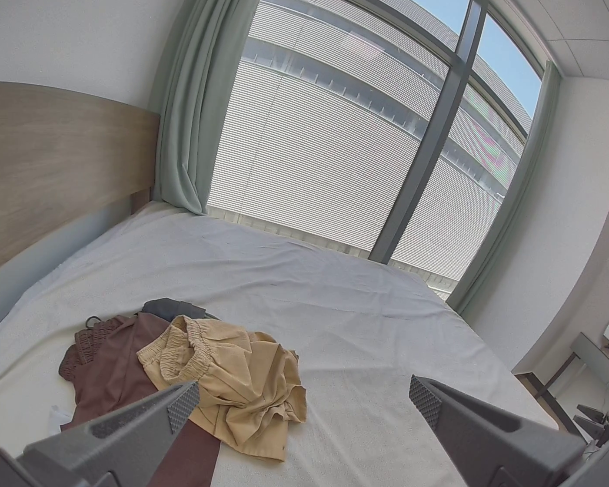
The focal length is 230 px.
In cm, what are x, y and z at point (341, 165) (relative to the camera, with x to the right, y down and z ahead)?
(24.1, -51.3, 144.8)

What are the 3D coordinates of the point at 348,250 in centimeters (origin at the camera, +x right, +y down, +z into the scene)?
(33.4, 4.9, 170.0)

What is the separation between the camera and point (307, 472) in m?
0.272

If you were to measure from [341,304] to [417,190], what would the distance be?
1097 millimetres

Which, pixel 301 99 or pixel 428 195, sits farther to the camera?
pixel 428 195

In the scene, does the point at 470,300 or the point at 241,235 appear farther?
the point at 470,300

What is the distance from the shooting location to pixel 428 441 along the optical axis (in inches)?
14.84

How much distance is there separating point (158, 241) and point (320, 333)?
690mm

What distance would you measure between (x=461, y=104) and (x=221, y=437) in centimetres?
218.7

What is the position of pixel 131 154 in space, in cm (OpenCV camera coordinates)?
(-75.6, -41.4, 81.5)

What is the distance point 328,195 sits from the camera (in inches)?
59.34

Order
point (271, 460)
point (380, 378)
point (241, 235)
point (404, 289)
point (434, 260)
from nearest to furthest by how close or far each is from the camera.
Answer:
point (271, 460) < point (380, 378) < point (241, 235) < point (404, 289) < point (434, 260)

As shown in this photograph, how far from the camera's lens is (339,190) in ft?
4.964

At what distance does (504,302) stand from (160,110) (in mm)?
2815

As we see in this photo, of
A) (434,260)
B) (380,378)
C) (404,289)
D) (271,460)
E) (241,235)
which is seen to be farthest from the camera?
(434,260)

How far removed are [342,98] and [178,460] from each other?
5.487 feet

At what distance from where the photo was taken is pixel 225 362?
0.328 meters

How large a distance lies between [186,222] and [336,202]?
3.160ft

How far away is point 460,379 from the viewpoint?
2.071ft

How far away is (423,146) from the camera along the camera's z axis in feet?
4.856

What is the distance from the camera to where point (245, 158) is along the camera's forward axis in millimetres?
1278

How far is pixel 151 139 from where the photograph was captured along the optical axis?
961mm
